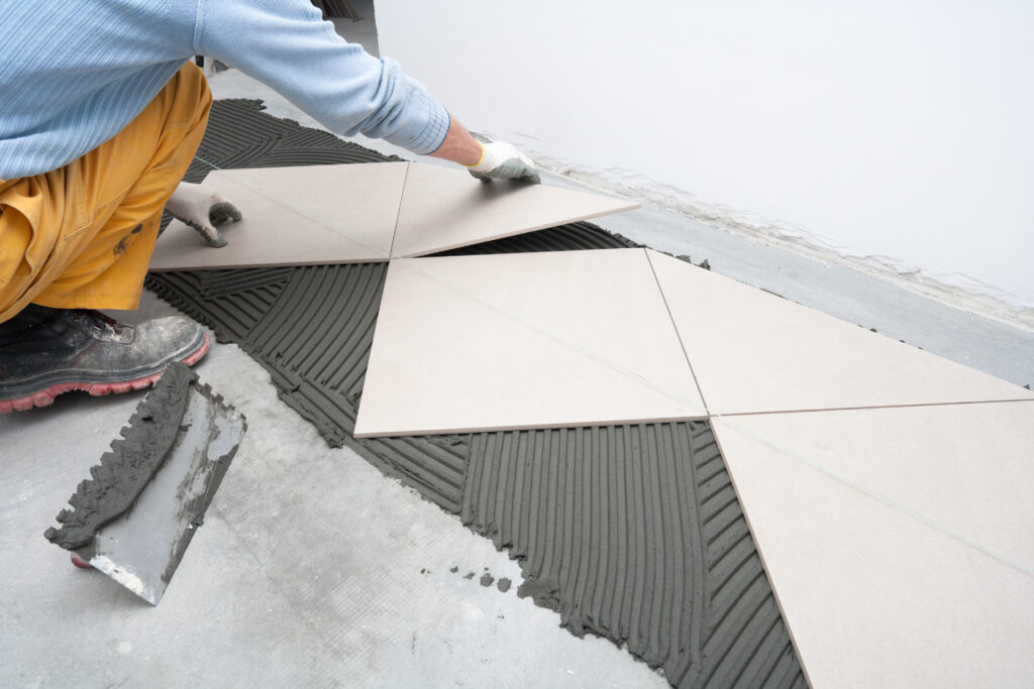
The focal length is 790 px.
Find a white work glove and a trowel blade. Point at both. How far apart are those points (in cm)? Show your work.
White work glove: at (202, 211), depth ≈ 135.0 cm
Trowel blade: at (170, 501), depth ≈ 95.6 cm
Difference across the image ≈ 43.4 cm
Depth difference = 135.0 − 95.6 = 39.4 cm
Total distance = √(difference across the image² + depth difference²) = √(43.4² + 39.4²) = 58.6 cm
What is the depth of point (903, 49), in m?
1.16
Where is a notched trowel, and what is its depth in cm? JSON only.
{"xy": [152, 485], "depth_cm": 95.3}
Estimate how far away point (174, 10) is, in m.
0.92
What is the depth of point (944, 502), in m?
0.94
